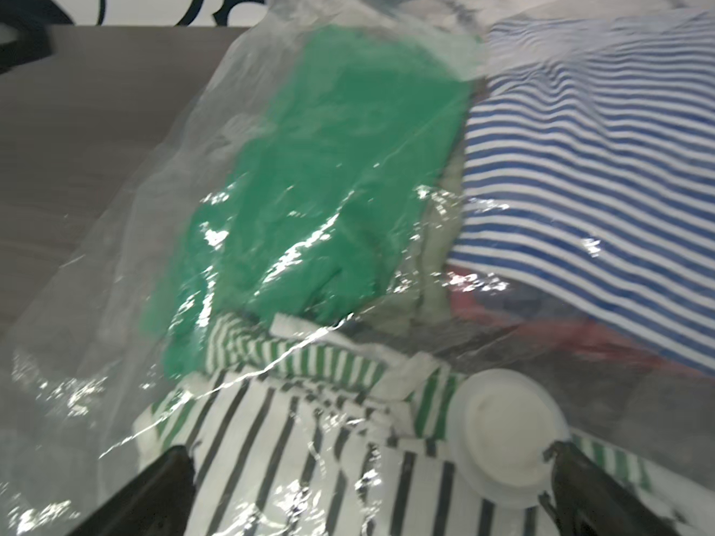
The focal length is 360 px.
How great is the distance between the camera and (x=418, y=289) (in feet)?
0.748

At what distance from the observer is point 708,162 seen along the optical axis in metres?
0.175

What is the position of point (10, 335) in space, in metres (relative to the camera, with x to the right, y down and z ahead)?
(-0.273, 0.049, 0.314)

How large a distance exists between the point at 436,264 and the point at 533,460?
110 mm

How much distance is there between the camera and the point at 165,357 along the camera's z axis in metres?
0.258

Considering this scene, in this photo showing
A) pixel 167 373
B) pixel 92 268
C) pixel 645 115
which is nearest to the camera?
pixel 645 115

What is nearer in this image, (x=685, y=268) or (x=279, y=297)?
(x=685, y=268)

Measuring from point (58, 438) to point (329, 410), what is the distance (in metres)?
0.192

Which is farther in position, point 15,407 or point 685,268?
point 15,407

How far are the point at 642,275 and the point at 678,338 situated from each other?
0.033 metres

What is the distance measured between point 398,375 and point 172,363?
15.0cm

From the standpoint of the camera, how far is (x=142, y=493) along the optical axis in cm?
7.7

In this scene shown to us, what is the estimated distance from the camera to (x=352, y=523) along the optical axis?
0.187 metres

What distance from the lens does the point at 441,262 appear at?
0.734ft

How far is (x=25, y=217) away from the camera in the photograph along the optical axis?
0.381m

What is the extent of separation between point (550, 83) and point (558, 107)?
0.025m

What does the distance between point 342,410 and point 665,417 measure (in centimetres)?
17.3

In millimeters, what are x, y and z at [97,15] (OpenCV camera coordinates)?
(-394, -361, 576)

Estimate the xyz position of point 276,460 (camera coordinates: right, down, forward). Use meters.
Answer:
(-0.043, 0.097, 0.207)

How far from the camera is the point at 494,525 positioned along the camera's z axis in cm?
16.2

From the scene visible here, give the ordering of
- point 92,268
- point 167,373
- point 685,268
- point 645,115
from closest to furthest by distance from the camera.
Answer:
1. point 685,268
2. point 645,115
3. point 167,373
4. point 92,268

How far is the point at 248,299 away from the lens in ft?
0.772
